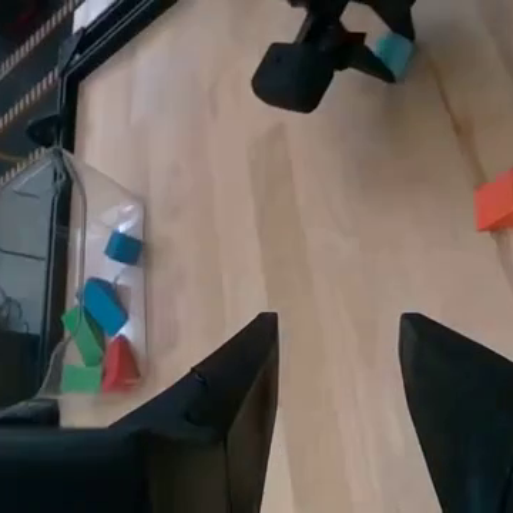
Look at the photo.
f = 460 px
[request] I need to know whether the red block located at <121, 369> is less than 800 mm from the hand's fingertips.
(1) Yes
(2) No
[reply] (1) Yes
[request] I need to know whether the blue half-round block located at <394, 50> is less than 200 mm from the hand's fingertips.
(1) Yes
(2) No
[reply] (2) No
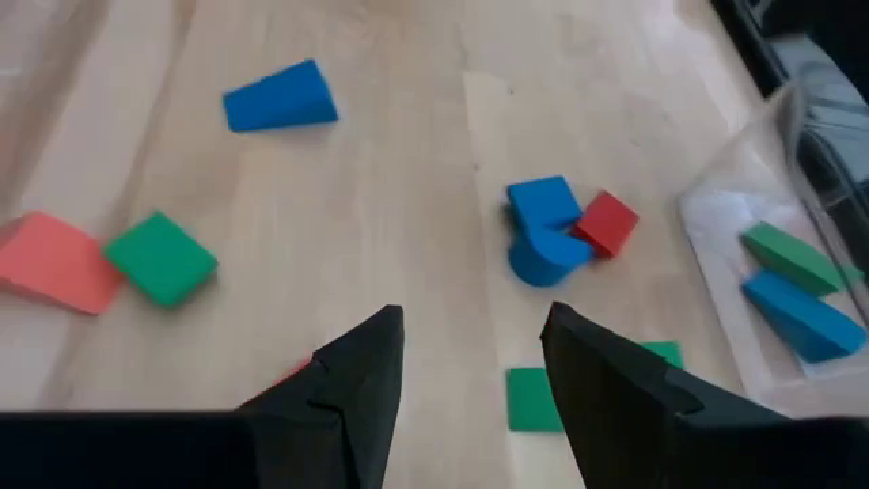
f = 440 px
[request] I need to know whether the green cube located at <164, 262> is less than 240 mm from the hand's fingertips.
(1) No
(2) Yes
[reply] (2) Yes
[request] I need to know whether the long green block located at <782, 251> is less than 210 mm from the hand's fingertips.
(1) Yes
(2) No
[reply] (2) No
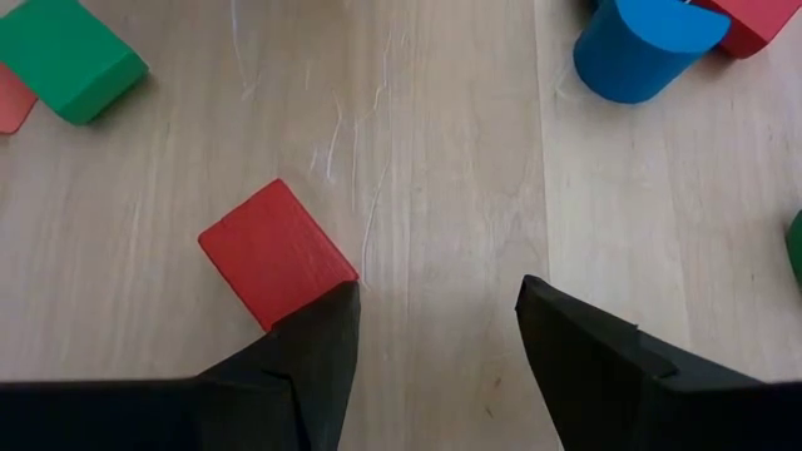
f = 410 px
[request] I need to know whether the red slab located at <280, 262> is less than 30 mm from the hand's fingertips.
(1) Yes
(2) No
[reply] (2) No
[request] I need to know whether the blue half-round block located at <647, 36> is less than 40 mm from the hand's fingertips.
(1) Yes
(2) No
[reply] (2) No
